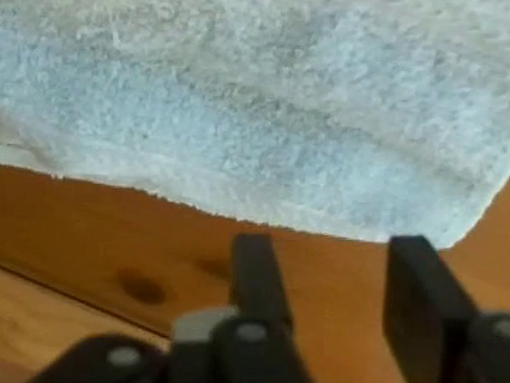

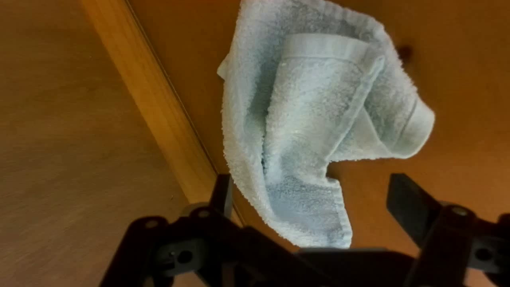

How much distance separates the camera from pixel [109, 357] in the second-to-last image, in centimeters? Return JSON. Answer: {"value_cm": 11.7}
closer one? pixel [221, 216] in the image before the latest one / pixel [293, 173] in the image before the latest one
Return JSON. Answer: {"value": "pixel [293, 173] in the image before the latest one"}
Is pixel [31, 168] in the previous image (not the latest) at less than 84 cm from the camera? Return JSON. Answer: {"value": true}
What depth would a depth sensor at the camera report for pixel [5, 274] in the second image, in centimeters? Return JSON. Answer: {"value_cm": 18.7}
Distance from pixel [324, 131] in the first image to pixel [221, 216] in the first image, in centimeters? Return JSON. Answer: {"value_cm": 8.3}
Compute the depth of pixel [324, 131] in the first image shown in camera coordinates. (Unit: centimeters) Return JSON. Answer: {"value_cm": 29.2}
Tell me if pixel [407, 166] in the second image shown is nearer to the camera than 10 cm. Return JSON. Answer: {"value": false}
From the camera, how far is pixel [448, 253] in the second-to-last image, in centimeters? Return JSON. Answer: {"value_cm": 34.9}
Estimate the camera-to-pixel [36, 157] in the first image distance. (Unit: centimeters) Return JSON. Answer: {"value_cm": 32.8}
